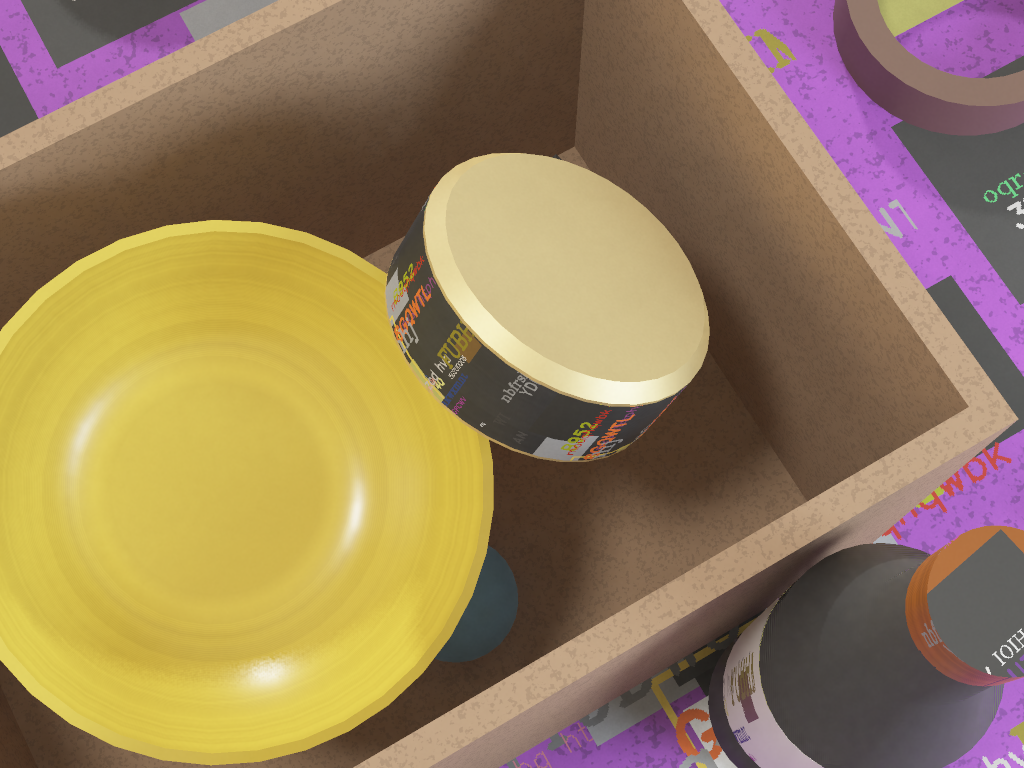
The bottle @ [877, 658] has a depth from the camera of 13 inches.
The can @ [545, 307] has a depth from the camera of 14 inches.
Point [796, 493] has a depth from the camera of 20 inches.
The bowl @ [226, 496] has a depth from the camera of 16 inches.
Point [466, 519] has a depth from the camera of 16 inches.
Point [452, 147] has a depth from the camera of 20 inches.
